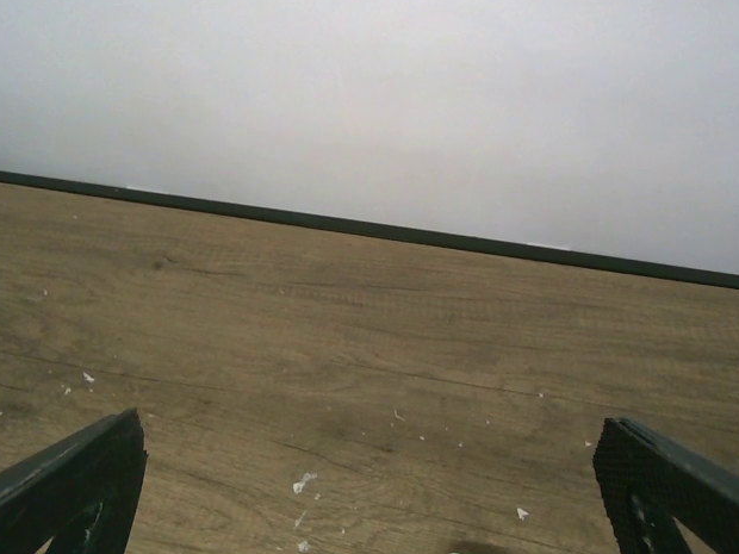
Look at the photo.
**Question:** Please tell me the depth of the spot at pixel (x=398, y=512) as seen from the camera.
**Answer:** 14.3 inches, roughly.

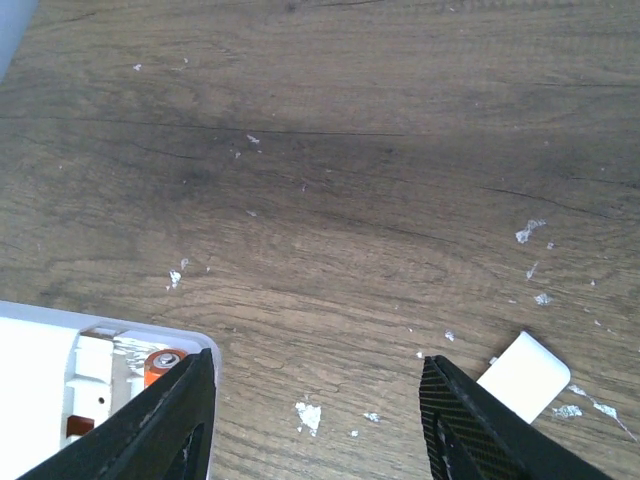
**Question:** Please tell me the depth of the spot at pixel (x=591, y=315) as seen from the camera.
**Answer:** 9.4 inches, roughly.

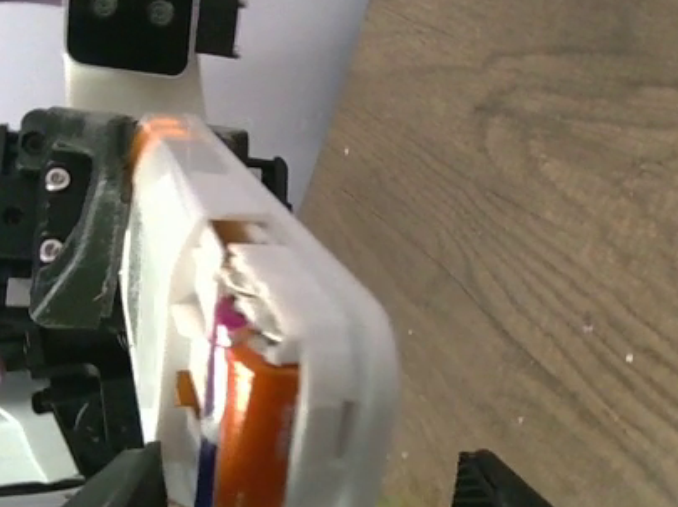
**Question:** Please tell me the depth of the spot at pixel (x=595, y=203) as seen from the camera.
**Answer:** 12.5 inches, roughly.

